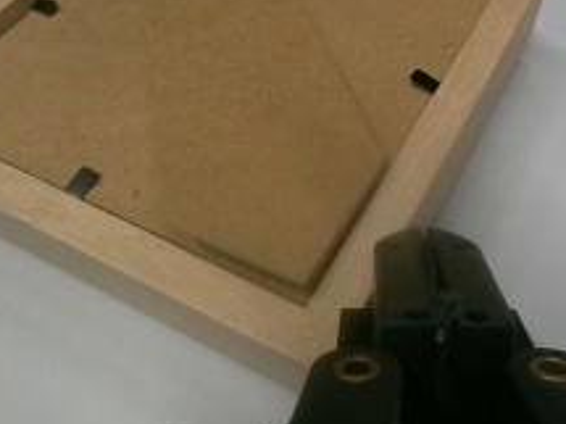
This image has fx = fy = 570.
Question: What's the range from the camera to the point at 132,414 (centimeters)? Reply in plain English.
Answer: The point at 132,414 is at a depth of 12.3cm.

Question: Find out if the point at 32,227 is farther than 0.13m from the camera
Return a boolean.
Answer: False

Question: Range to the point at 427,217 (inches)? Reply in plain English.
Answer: Seen from the camera, the point at 427,217 lies at a depth of 4.4in.

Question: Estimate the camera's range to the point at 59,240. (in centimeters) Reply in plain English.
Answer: The distance between the lens and the point at 59,240 is 10.2cm.

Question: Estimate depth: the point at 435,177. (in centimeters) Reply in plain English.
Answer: From where the picture was taken, the point at 435,177 is about 10.0cm away.

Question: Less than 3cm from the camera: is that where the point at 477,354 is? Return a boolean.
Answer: False

